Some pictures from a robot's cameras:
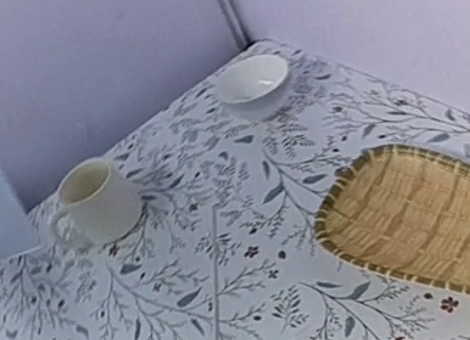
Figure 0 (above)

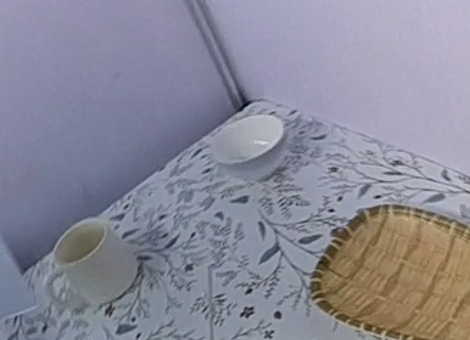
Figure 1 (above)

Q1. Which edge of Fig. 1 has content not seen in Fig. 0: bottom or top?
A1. top

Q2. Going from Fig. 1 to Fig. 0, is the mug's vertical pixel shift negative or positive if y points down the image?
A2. negative

